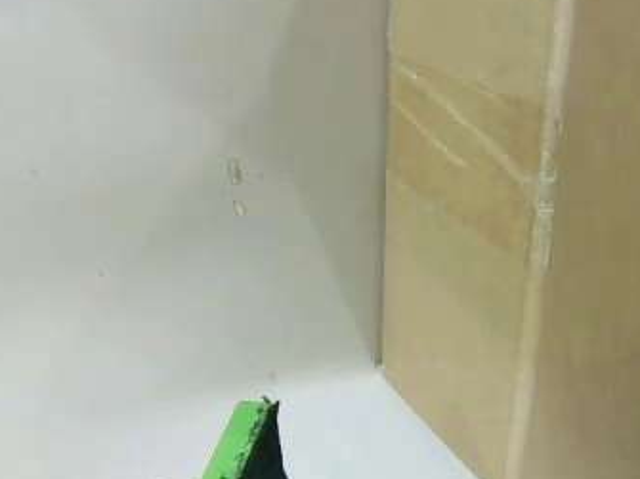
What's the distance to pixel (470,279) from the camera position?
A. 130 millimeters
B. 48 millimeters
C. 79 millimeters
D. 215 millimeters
D
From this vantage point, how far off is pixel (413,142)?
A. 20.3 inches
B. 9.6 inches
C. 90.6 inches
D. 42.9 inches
B
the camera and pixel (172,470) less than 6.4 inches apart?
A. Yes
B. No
B
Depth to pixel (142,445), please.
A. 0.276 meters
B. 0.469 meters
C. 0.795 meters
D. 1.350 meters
A
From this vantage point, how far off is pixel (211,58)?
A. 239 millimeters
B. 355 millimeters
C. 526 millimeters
A
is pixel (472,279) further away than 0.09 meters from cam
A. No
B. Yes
B
